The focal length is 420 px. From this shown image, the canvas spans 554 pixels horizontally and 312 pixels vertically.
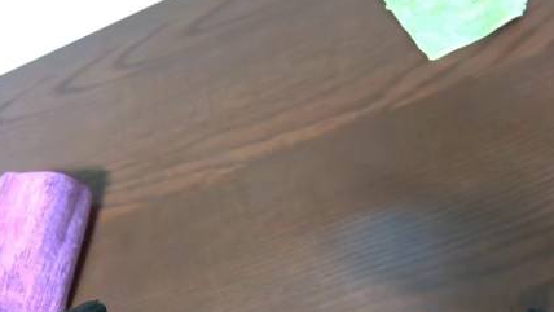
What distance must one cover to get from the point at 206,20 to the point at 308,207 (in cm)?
33.0

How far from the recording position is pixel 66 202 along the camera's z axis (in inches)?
16.08

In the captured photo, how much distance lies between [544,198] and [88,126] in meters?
0.486

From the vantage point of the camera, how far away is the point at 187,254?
1.202 feet

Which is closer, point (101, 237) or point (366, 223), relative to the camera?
point (366, 223)

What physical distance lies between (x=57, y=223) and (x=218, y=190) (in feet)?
0.495

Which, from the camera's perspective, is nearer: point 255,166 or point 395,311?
point 395,311

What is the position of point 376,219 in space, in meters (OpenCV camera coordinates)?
(0.077, 0.049, 0.319)

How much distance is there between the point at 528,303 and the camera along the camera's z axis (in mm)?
247

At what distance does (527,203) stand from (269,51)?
1.021 ft

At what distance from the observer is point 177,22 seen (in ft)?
1.929

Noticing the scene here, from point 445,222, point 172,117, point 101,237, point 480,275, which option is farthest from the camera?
point 172,117

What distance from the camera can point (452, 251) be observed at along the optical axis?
28.3cm

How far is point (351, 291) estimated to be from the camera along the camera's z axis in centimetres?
29.4

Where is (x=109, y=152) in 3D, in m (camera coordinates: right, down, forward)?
(-0.185, -0.003, 0.484)

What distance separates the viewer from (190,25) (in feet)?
1.880

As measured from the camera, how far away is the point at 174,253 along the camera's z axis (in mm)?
373

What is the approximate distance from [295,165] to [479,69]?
0.184 meters

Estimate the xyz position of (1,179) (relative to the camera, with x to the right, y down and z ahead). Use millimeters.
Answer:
(-278, 25, 446)

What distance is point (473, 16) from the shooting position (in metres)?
0.388

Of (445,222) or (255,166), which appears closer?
(445,222)

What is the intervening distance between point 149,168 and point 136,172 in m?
0.015

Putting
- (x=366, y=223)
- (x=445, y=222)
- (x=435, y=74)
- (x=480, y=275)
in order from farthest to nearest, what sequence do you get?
(x=435, y=74)
(x=366, y=223)
(x=445, y=222)
(x=480, y=275)
